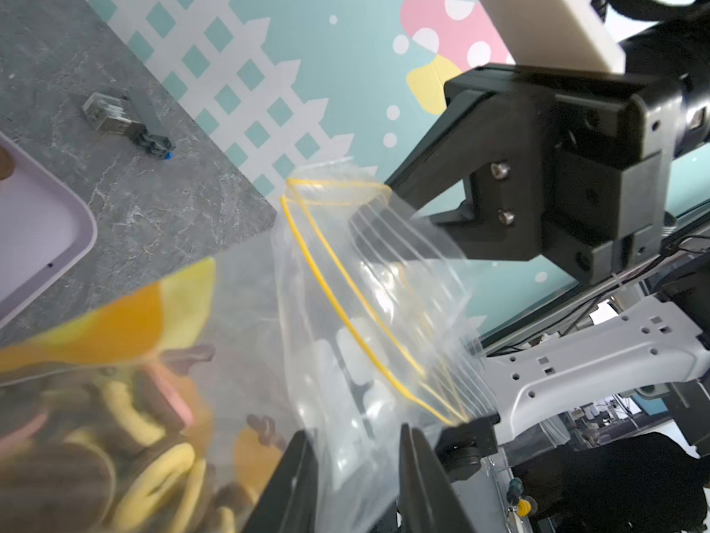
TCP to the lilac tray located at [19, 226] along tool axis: 15 centimetres
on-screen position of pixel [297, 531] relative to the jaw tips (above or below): below
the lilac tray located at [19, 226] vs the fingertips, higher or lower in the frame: higher
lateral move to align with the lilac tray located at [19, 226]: 22 centimetres to the left
